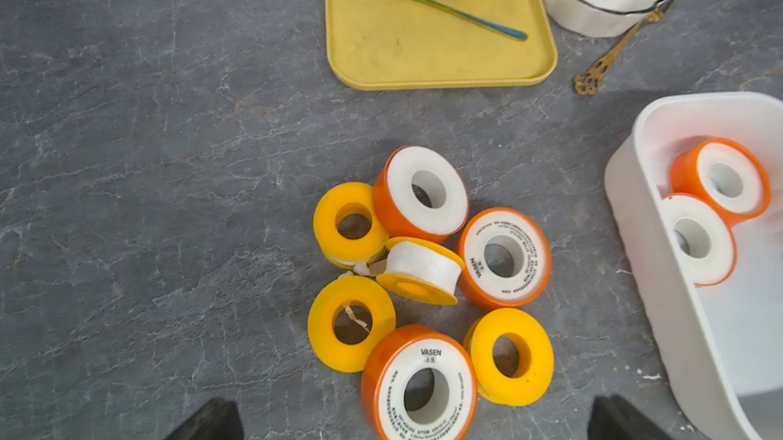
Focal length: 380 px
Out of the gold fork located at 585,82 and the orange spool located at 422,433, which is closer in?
The orange spool
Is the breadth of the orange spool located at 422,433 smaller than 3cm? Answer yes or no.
No
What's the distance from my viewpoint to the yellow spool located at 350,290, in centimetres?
Roughly 26.4cm
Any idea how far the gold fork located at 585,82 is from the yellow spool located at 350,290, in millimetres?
Roughly 295mm
